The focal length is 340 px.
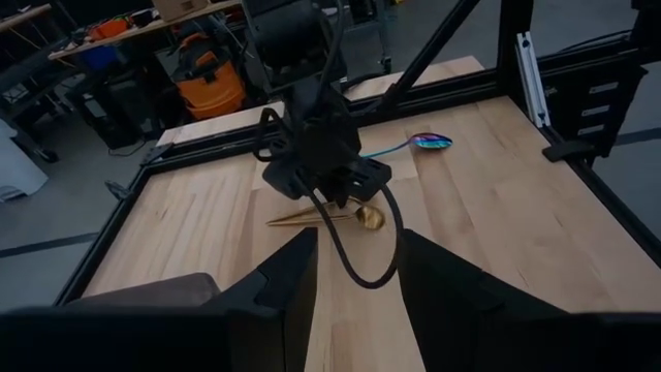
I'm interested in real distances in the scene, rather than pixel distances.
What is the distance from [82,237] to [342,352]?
2.33 metres

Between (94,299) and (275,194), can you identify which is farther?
(275,194)

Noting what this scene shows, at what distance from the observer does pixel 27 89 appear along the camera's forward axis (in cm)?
331.3

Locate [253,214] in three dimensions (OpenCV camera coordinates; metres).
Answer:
(-0.128, 0.040, 0.540)

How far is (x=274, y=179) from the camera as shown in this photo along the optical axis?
0.40 m

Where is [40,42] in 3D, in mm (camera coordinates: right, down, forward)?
(-2795, -1402, 3170)

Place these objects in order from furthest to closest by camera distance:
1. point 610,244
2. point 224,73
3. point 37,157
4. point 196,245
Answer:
point 37,157
point 224,73
point 196,245
point 610,244

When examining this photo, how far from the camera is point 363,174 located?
1.287 feet

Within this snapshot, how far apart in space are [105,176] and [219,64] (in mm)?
1242

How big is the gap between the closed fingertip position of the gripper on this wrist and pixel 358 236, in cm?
34.9

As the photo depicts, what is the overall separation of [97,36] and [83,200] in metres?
1.23

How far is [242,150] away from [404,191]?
13.82 inches

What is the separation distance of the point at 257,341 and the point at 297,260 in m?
0.04

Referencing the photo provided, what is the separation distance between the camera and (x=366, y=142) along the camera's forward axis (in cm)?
60.7

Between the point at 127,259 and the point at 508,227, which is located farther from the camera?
the point at 127,259

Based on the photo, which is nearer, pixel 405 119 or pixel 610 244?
pixel 610 244

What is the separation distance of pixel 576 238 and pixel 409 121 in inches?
13.11

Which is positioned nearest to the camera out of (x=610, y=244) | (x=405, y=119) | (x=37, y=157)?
(x=610, y=244)

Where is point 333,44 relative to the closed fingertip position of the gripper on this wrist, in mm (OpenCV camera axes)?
(-10, -157, 209)

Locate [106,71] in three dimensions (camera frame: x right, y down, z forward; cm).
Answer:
(-184.2, -95.8, 269.6)

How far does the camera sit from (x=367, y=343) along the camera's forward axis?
34.9cm

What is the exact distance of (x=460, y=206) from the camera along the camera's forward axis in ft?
1.48

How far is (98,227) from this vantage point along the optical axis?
2.09m

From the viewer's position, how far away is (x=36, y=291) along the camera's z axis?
1797mm

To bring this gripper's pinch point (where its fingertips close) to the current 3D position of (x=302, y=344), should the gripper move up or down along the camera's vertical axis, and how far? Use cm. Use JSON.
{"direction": "down", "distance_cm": 1.8}

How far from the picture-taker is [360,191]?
15.07 inches

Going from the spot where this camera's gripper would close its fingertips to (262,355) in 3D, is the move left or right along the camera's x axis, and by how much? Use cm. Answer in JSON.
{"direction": "left", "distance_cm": 2.0}
